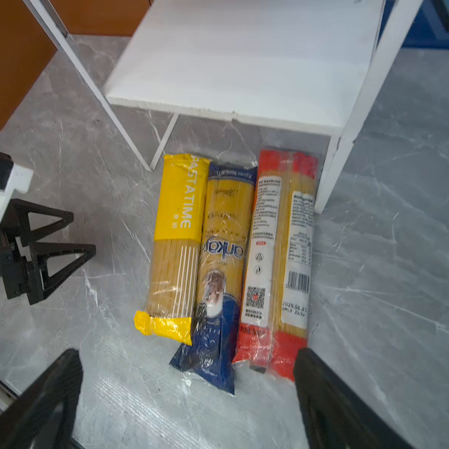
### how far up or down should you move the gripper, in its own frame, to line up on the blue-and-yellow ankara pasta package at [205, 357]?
down 0.181 m

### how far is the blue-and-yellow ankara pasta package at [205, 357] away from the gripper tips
0.227 m

